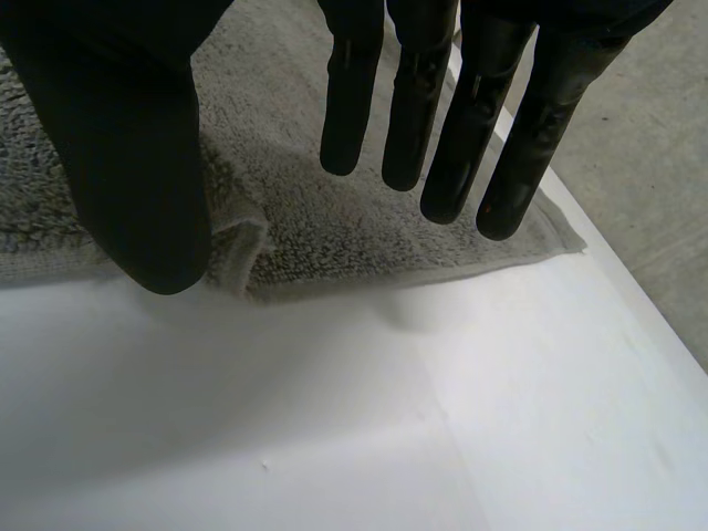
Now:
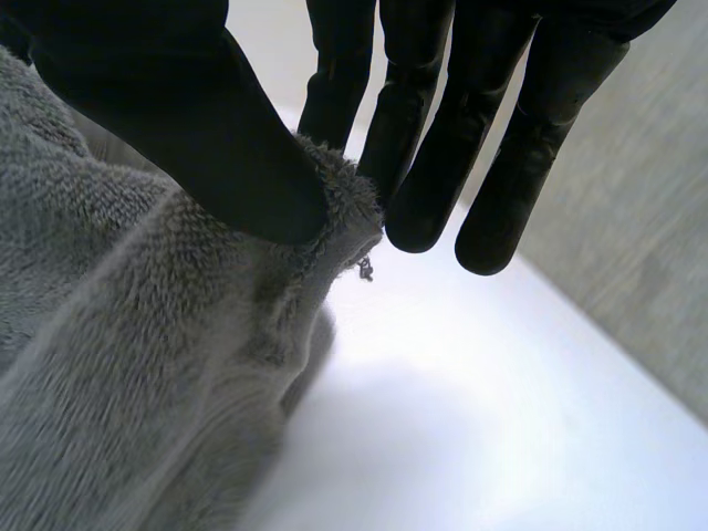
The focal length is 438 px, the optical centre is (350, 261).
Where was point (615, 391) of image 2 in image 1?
[660, 343]
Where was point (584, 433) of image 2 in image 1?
[641, 361]
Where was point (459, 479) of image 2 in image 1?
[541, 342]
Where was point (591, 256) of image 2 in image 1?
[657, 214]
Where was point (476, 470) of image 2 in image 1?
[555, 342]
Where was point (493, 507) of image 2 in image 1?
[572, 380]
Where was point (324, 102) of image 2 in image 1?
moved
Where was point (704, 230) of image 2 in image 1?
out of view
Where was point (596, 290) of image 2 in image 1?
[651, 250]
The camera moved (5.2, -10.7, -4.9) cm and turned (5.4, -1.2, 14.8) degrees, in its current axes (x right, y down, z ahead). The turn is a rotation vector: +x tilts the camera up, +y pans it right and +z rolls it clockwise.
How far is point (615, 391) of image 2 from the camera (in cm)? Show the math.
Same point in image 1: (660, 343)
Lens distortion: small
With the camera's turn undone = (660, 343) rotated by (-5.4, 1.2, -14.8) degrees = (695, 301)
Parallax in y = 301 − 391 = -90 px
Pixels from centre = 301 − 261 = 40 px
Depth = (focal length × move down − pixels from centre × move ahead) / parallax = (438 × (-10.7) − 40 × (-4.9)) / (-90) = (-4686.6 − (-196)) / (-90) = -4490.6 / (-90) = 49.9 cm
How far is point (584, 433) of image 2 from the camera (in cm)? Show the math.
Same point in image 1: (641, 361)
Lens distortion: small
With the camera's turn undone = (641, 361) rotated by (-5.4, 1.2, -14.8) degrees = (682, 324)
Parallax in y = 324 − 433 = -109 px
Pixels from centre = 324 − 261 = 63 px
Depth = (focal length × move down − pixels from centre × move ahead) / parallax = (438 × (-10.7) − 63 × (-4.9)) / (-109) = (-4686.6 − (-308.7)) / (-109) = -4377.9 / (-109) = 40.2 cm
